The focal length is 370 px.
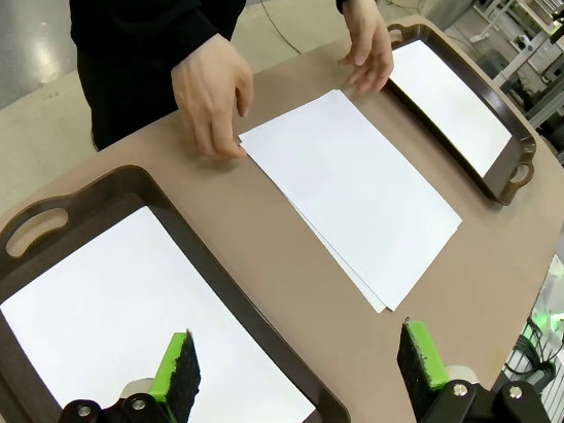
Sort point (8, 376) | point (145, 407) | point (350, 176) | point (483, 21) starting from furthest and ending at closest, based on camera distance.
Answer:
point (483, 21), point (350, 176), point (8, 376), point (145, 407)

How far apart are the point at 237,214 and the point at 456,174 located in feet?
1.28

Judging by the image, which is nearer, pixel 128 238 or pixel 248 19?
pixel 128 238

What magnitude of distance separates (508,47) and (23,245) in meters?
3.90

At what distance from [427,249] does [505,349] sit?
0.698ft

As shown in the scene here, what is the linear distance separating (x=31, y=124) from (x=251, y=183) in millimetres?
1422

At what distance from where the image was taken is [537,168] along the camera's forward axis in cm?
70.2

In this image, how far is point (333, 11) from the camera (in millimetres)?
2259

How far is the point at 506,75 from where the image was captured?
164.3 cm

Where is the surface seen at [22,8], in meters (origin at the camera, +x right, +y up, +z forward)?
(-1.548, 1.228, 1.590)

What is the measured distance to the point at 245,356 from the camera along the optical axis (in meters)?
0.37

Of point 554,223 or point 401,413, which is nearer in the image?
point 401,413

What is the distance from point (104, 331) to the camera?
0.34 metres

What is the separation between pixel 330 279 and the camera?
0.44 metres

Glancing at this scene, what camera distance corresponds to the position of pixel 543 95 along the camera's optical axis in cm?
212.5

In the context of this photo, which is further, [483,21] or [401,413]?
[483,21]

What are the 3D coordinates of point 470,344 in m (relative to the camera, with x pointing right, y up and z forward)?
(0.272, -0.189, 0.463)

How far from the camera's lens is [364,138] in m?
0.56

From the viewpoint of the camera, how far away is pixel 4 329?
11.88 inches

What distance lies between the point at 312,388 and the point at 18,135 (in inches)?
62.57

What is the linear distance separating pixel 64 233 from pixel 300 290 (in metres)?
0.28

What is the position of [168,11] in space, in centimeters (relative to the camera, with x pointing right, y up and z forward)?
(-12.4, 22.0, 35.4)

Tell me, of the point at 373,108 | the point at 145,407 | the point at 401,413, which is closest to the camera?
the point at 145,407
